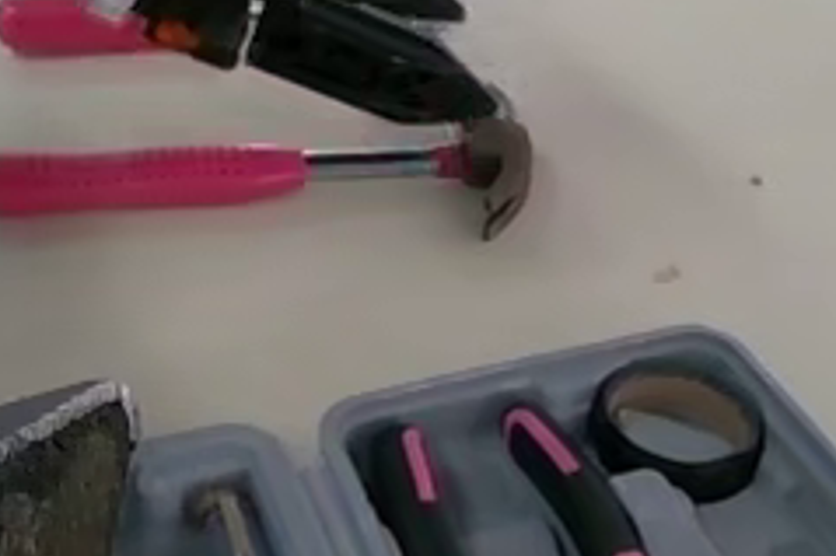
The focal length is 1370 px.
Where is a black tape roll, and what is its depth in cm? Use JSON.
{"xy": [676, 393], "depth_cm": 34.9}
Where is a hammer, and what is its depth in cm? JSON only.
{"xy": [491, 152], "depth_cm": 44.1}
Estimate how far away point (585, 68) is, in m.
0.519
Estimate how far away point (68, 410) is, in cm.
8.8
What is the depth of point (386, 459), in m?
0.321
